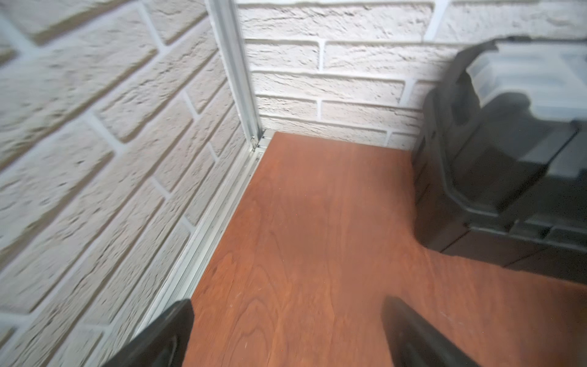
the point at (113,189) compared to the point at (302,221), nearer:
The point at (113,189)
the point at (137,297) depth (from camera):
28.9 cm
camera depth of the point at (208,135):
37.1 cm
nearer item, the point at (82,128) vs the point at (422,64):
The point at (82,128)
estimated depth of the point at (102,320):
24.8 cm
